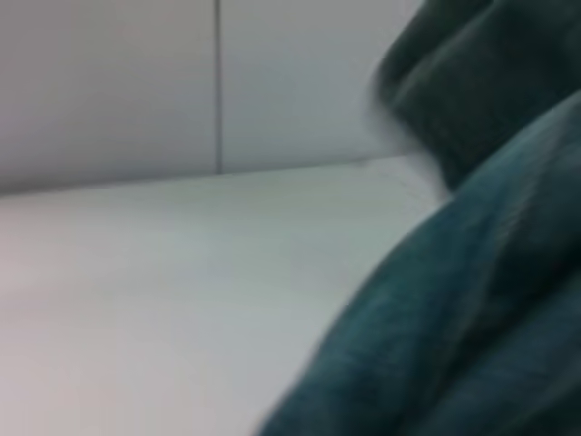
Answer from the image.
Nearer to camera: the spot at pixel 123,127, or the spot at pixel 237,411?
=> The spot at pixel 237,411.
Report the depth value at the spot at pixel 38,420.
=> 10.9 inches.
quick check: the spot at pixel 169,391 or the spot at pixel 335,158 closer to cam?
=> The spot at pixel 169,391.
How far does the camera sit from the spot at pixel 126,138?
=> 24.7 inches.
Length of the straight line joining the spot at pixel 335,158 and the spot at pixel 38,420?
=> 21.2 inches.
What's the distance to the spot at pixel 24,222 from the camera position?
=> 20.8 inches.
